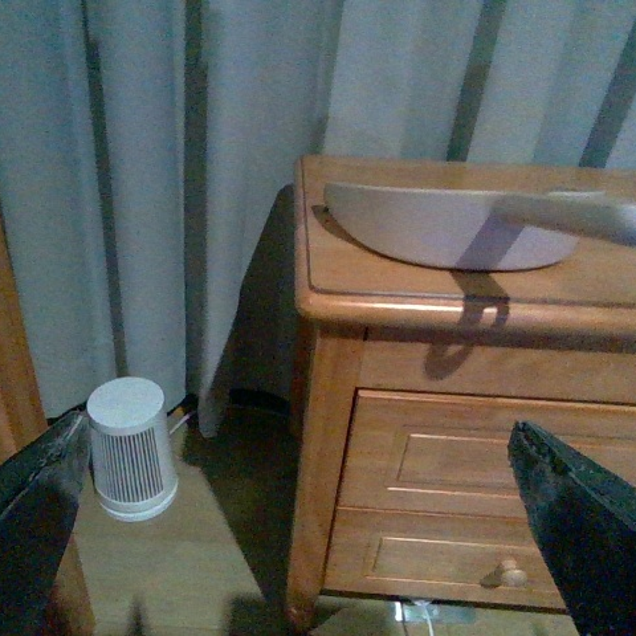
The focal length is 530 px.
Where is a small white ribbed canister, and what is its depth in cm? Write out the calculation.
Position in the image: (135, 477)
Endpoints: (119, 379), (142, 519)
Span in the image = √((142 − 119)² + (519 − 379)²) = 142 px
Physical span ≈ 21.8 cm
Depth = focal length × physical span / span in the image = 530 × 21.8 / 142 = 81.4 cm
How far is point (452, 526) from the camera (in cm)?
52.5
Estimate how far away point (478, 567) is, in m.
0.561
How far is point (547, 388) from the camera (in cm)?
41.8
